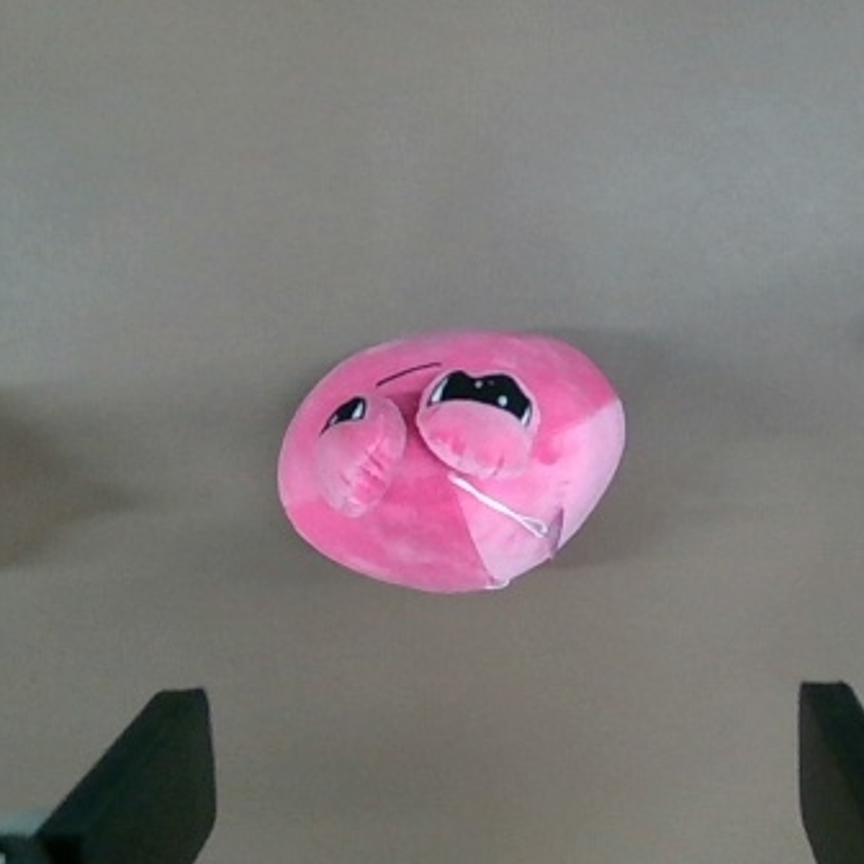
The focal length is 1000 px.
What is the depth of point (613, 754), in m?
0.644
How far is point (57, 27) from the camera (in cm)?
61.8
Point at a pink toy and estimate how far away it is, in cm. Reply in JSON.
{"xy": [448, 459], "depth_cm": 44.9}
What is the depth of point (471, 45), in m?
0.612
